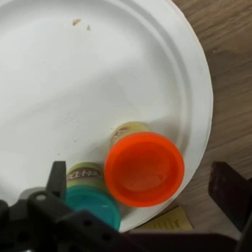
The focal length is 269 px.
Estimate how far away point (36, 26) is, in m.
0.191
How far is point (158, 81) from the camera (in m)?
0.201
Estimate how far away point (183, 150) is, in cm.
20.9
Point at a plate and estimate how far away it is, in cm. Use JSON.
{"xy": [57, 84], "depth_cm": 20.6}
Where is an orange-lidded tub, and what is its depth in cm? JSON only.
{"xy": [144, 170], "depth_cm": 17.2}
